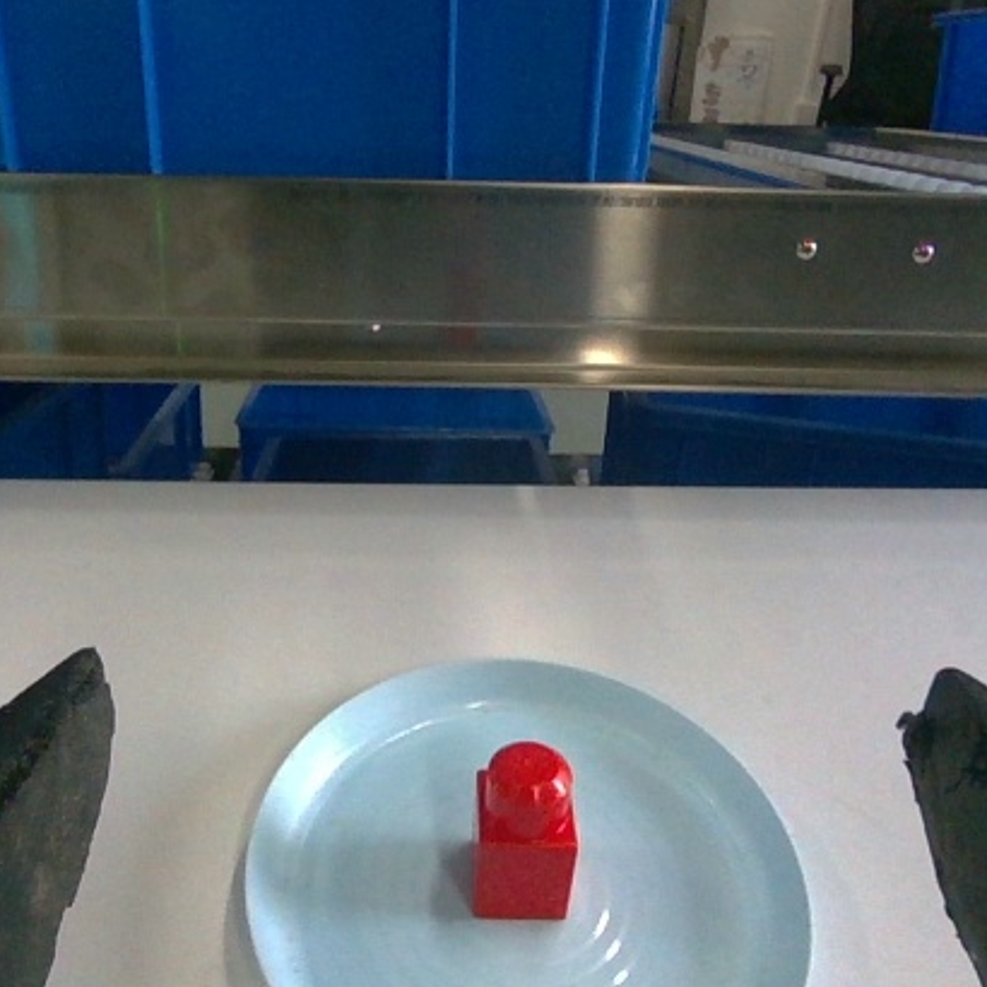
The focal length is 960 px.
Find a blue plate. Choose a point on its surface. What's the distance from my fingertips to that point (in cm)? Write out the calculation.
Where the fingertips would meet: pixel (512, 685), depth ≈ 10.1 cm
Blue plate: pixel (364, 887), depth ≈ 32.1 cm
Forward = object depth - fingertip depth = 32.1 - 10.1 = 22.0 cm
Right of the fingertips ≈ -3.0 cm
Down from the fingertips ≈ 11.8 cm
Total distance = sqrt(forward^2 + right^2 + down^2) = sqrt(22.0^2 + (-3.0)^2 + 11.8^2) = 25.1 cm
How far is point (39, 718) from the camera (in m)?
0.085
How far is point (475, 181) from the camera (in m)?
0.431
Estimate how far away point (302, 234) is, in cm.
43.8
